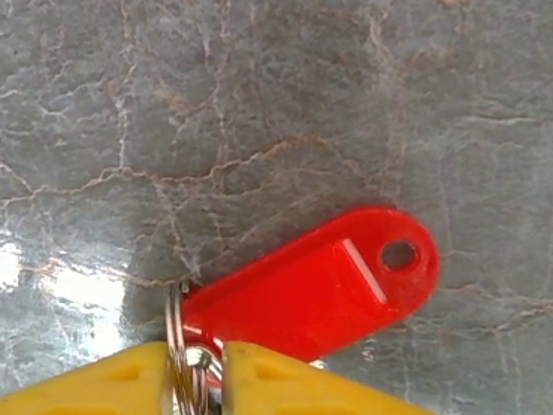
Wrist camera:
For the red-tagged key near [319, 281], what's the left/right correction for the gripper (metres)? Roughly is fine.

right 0.02

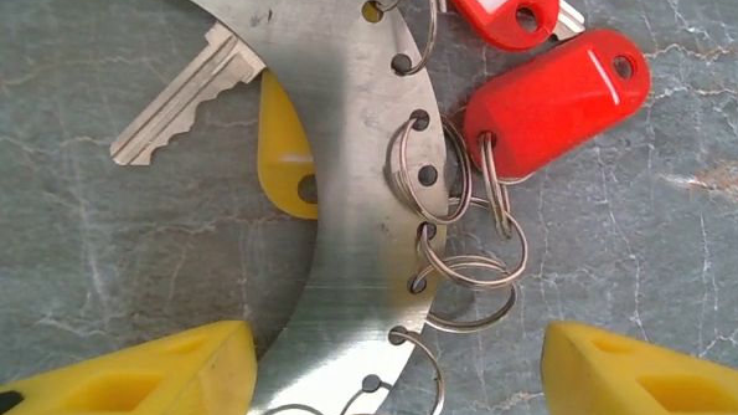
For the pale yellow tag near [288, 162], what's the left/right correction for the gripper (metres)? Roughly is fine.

left 0.02

